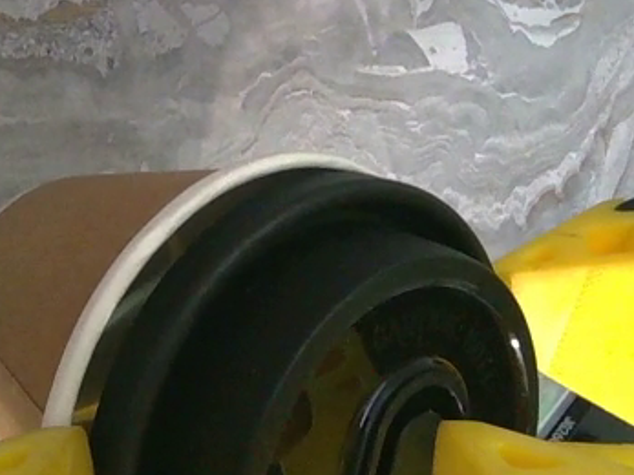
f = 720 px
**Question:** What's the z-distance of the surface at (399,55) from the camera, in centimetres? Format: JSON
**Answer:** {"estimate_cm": 26.3}

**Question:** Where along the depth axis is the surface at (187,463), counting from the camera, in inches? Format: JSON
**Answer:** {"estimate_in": 3.5}

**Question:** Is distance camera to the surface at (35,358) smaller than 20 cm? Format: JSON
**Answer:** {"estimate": true}

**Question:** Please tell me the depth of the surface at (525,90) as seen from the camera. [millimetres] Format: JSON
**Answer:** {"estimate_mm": 322}

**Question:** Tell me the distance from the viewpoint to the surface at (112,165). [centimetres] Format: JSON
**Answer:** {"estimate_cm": 19.2}

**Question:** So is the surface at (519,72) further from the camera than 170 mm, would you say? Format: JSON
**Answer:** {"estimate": true}

